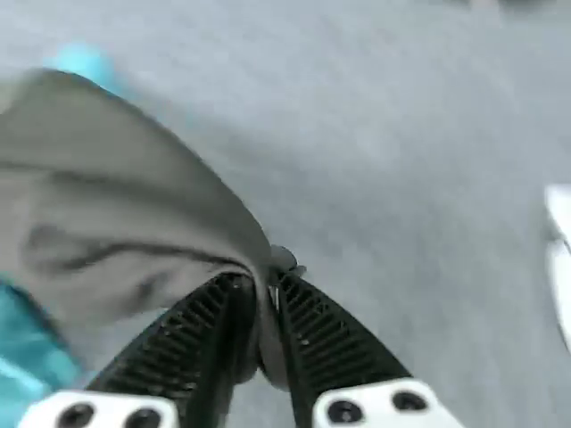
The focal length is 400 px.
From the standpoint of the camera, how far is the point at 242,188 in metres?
0.35

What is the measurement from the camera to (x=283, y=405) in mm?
313

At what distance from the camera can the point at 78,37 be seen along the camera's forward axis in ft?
1.30

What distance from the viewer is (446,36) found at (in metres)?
0.40

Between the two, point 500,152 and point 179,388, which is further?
point 500,152

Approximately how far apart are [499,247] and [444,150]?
97 millimetres

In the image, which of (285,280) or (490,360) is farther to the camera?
(490,360)

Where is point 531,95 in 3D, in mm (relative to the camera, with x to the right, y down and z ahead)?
(248, -109, 393)

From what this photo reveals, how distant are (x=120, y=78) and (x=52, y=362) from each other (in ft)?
0.82

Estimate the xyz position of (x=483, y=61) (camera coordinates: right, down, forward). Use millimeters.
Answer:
(203, -143, 397)

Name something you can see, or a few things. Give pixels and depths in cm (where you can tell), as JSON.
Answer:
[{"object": "grey shirt", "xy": [116, 204]}, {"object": "teal-blue cloth", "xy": [26, 357], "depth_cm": 28.2}]

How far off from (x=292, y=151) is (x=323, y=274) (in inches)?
4.42

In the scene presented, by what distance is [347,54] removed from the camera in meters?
0.39

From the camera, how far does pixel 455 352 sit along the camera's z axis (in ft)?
1.08

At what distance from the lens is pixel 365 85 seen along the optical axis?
1.246 feet

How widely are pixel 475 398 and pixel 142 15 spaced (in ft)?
1.48

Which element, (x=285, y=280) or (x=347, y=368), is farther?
(x=285, y=280)

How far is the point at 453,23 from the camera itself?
0.40m
